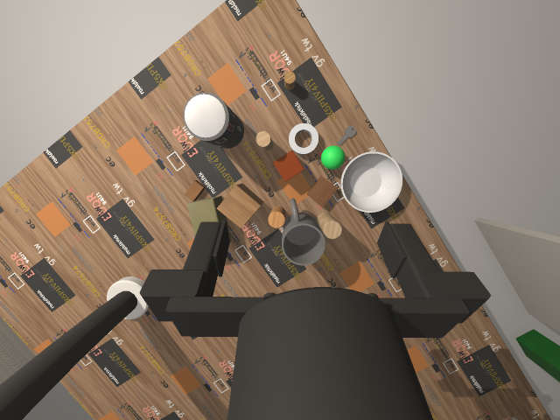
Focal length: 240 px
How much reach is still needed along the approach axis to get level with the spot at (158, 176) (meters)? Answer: 0.311 m
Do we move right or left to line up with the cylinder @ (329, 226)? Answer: right
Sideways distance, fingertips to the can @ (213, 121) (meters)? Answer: 0.108 m left
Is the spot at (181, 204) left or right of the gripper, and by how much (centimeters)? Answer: 21.3 cm left
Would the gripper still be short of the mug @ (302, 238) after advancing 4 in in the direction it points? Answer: yes
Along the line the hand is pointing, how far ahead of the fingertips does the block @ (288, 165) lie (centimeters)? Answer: 27.7 cm
